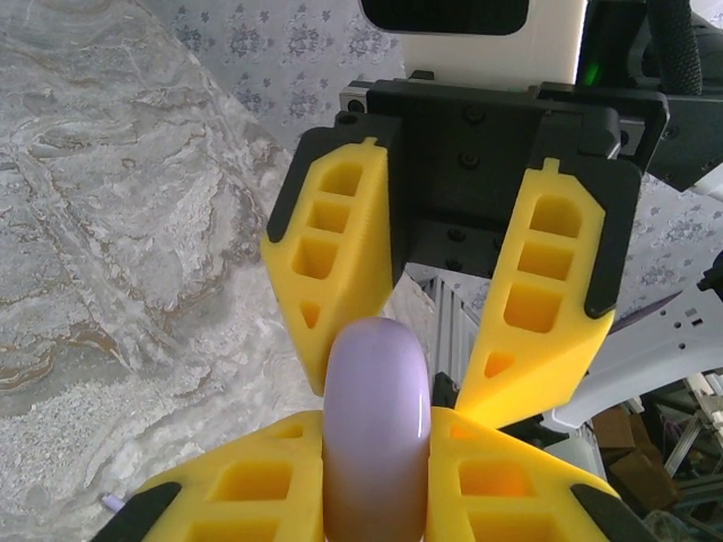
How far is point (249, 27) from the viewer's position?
602 millimetres

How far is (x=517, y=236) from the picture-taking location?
4.19 inches

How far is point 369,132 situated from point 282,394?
1.072ft

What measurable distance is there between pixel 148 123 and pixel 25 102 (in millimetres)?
108

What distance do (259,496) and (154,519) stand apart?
0.060ft

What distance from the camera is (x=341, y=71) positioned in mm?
611

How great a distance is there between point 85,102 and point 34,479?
32.1cm

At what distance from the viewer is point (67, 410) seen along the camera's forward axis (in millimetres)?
277

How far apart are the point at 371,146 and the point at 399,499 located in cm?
9.3

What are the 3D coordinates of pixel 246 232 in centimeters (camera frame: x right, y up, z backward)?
(-12.2, 4.2, -48.0)

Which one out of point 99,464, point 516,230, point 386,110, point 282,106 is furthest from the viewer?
point 282,106

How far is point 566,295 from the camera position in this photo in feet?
0.32

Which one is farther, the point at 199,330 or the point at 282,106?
the point at 282,106

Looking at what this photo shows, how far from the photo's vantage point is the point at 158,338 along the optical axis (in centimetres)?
34.6

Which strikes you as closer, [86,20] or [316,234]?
[316,234]

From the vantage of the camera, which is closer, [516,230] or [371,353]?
[371,353]

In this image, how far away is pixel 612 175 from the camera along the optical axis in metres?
0.11

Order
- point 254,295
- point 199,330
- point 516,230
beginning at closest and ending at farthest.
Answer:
point 516,230 < point 199,330 < point 254,295

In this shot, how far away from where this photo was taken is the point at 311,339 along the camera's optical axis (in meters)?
0.11

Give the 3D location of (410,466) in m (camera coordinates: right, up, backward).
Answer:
(0.008, -0.032, -0.072)

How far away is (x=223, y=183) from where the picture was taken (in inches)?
19.29

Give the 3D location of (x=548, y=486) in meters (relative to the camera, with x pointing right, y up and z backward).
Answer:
(0.028, -0.031, -0.064)
